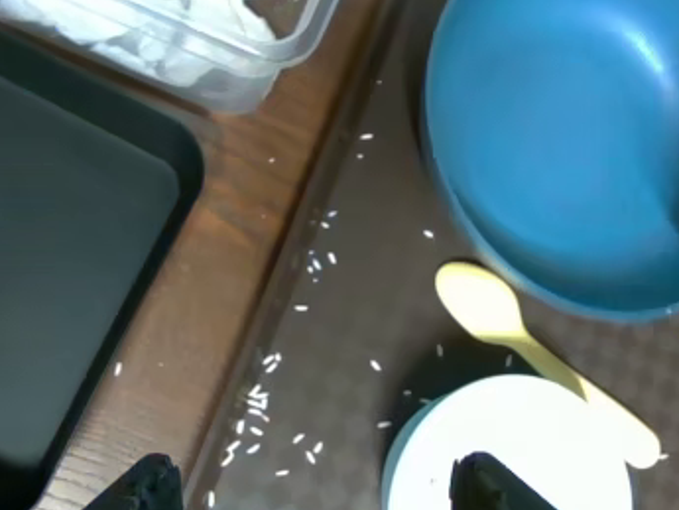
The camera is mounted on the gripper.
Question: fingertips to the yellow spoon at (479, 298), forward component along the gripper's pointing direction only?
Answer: 9 inches.

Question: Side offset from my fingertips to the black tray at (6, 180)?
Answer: 6 inches to the left.

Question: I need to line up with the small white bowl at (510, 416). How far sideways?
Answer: 4 inches to the right.

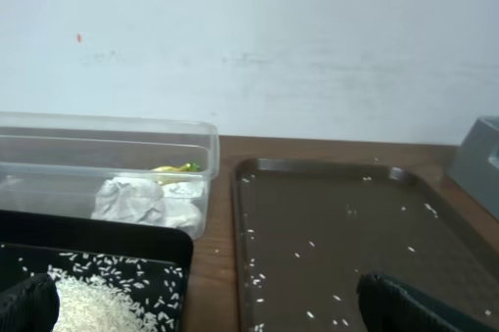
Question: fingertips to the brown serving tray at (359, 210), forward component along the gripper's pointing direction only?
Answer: 12 inches.

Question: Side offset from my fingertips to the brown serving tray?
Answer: 8 inches to the right.

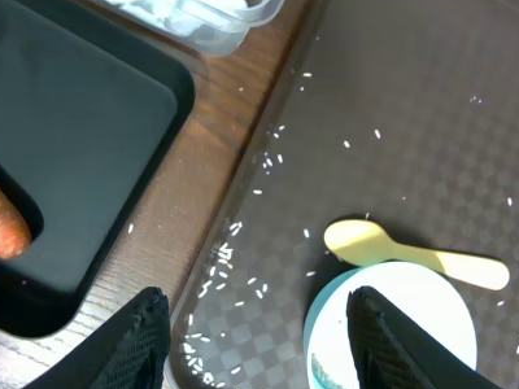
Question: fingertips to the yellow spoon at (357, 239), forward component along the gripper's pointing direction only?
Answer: 7 inches.

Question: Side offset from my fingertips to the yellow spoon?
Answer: 3 inches to the right.

